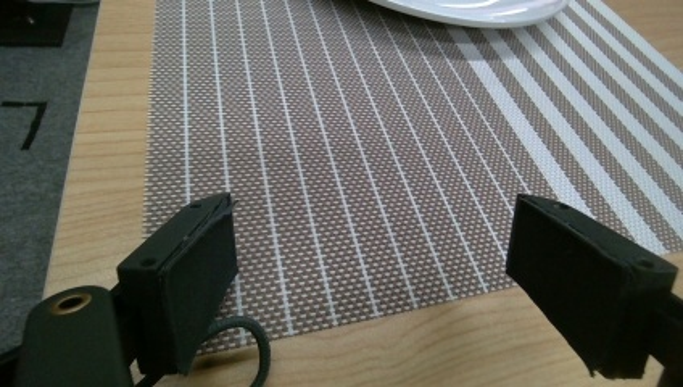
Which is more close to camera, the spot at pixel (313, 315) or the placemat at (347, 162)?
The spot at pixel (313, 315).

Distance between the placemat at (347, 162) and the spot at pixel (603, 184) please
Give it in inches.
4 inches.

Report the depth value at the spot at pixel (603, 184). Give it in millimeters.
151 millimeters.

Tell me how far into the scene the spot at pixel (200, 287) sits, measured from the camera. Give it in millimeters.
72 millimeters.

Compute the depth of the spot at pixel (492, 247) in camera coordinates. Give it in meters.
0.12 meters.

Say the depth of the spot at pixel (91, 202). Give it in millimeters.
109 millimeters.

